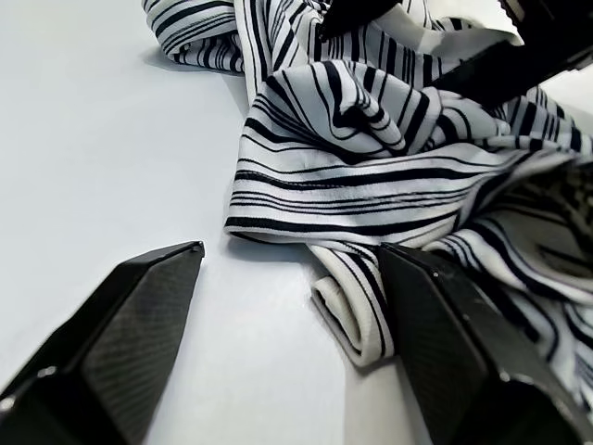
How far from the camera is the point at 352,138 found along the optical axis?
0.354 ft

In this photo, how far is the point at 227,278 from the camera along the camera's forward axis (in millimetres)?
104

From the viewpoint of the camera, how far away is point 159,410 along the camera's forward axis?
0.263ft

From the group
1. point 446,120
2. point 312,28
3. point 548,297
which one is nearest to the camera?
point 548,297

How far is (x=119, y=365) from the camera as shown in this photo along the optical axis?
0.190ft

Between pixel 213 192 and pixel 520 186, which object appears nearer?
pixel 520 186

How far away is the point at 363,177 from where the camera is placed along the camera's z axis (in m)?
0.107

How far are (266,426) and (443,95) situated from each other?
0.431ft

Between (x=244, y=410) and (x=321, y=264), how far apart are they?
0.054 m

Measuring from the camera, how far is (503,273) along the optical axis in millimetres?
78

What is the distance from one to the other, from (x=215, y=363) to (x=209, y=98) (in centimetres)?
15.2

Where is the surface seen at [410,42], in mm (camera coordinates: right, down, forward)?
(57, -100, 144)

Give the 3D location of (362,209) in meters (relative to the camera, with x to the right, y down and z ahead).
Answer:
(0.024, -0.010, 0.105)

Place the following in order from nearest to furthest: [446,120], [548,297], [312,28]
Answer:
1. [548,297]
2. [446,120]
3. [312,28]

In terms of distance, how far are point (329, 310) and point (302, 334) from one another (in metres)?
0.012

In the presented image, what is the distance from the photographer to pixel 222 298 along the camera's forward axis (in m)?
0.100

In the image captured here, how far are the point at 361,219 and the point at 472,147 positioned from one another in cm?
4.9

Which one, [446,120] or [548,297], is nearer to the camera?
[548,297]

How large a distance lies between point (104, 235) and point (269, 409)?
0.301 feet

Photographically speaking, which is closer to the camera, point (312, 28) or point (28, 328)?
point (28, 328)

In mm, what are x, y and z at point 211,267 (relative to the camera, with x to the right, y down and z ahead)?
(-33, 11, 107)

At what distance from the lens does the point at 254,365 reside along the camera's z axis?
8.8cm

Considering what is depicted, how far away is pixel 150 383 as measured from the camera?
6.7 centimetres
